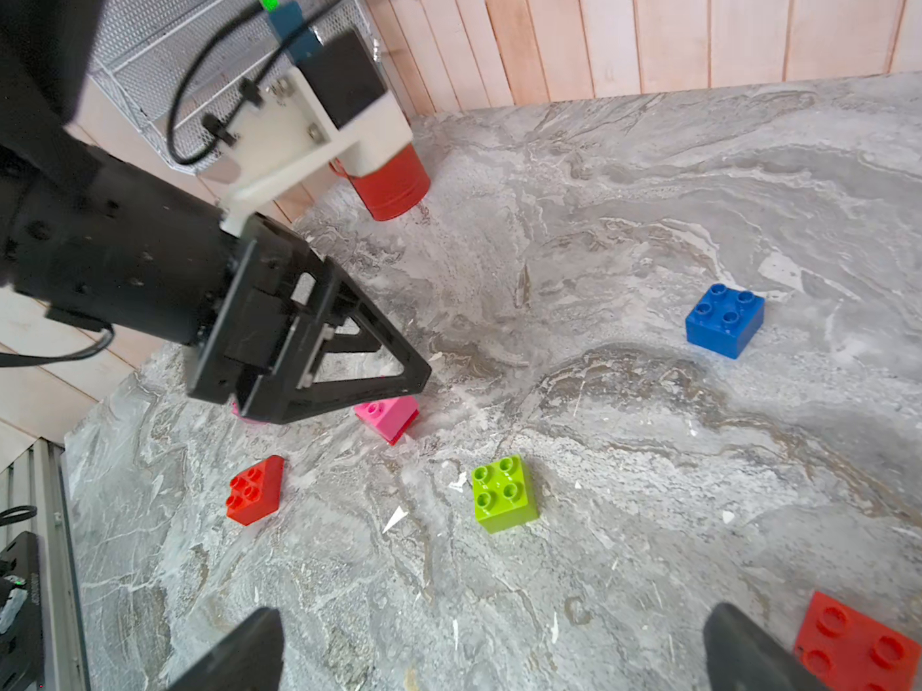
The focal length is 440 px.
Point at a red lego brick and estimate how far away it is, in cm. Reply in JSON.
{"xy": [860, 655], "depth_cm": 15.8}
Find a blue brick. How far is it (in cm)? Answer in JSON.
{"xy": [725, 319], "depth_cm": 25.8}
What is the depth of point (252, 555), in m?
0.33
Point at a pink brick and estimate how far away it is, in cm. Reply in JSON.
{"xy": [388, 415], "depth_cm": 32.8}
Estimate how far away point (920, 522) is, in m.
0.19
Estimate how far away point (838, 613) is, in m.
0.17
